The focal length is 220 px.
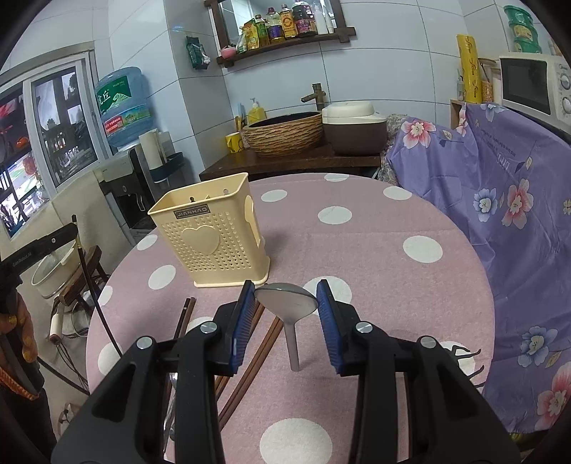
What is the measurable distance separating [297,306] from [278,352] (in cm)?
15.0

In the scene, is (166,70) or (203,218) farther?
(166,70)

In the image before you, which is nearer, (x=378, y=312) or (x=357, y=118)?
(x=378, y=312)

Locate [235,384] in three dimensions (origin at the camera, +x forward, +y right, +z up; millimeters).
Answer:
(201, -58, -176)

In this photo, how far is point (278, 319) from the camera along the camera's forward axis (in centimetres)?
26.5

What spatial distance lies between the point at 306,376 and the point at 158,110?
1.205 metres

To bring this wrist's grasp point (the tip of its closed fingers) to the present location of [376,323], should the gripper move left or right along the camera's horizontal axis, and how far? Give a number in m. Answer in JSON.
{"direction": "right", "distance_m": 0.109}

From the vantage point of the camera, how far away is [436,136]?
0.567 meters

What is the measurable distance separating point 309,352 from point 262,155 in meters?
0.846

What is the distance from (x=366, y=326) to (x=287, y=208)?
437 mm

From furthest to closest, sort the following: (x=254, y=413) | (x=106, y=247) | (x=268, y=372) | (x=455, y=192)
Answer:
(x=106, y=247)
(x=455, y=192)
(x=268, y=372)
(x=254, y=413)

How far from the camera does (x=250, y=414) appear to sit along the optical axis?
168mm

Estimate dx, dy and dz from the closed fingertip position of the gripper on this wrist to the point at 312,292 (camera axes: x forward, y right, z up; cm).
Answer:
(16.6, 3.5, -5.0)

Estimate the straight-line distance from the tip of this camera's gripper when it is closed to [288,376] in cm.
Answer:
14.4

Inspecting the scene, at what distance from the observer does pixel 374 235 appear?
14.44 inches

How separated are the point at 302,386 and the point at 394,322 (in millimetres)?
132

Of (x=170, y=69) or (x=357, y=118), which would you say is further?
(x=170, y=69)

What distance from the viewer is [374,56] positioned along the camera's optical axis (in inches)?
30.92

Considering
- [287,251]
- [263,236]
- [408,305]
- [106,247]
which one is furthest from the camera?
[106,247]

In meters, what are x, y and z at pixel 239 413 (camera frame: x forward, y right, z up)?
(0.169, -0.050, -0.196)

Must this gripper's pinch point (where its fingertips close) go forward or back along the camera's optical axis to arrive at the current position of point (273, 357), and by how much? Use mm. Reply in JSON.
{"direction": "forward", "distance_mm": 96}

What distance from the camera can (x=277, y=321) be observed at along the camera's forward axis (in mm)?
263

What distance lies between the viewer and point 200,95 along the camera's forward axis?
893 mm

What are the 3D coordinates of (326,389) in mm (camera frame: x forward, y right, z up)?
(181, 42, -166)

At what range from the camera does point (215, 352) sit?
0.223 ft

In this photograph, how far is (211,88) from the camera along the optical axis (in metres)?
0.964

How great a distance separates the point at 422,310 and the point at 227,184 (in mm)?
317
